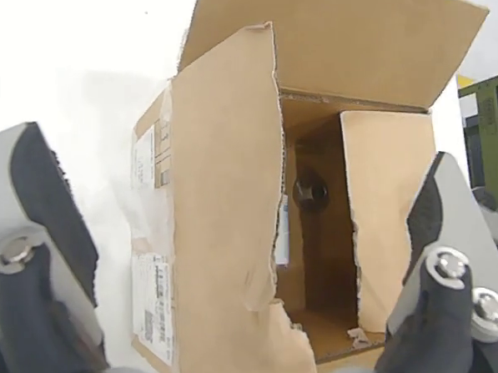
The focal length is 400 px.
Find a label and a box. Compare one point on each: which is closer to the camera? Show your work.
Label: pixel (152, 274), depth ≈ 35.1 cm
Box: pixel (281, 160), depth ≈ 20.5 cm
Depths: 20.5 < 35.1
Closer to the camera: box
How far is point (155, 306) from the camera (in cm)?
33.8
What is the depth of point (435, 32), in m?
0.382
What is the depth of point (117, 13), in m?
0.480
